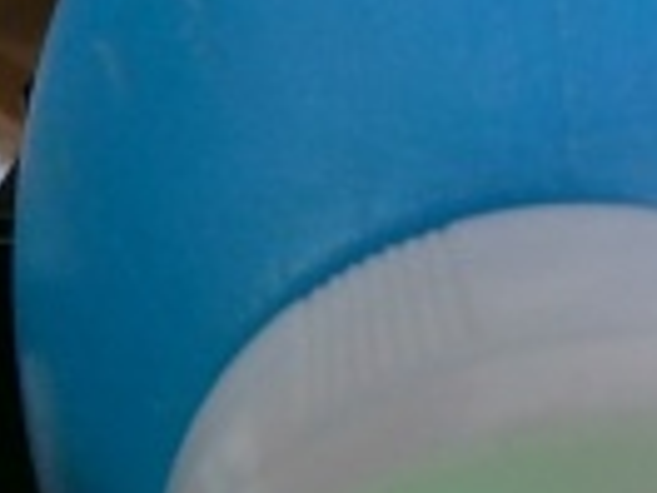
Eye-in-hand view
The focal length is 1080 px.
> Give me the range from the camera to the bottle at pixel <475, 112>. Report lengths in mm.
79 mm
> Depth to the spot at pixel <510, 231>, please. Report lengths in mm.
75 mm
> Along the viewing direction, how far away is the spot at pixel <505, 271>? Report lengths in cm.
7.1 cm
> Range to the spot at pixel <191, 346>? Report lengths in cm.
8.4 cm
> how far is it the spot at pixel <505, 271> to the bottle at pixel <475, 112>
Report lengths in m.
0.014 m
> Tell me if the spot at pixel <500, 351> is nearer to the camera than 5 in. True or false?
True
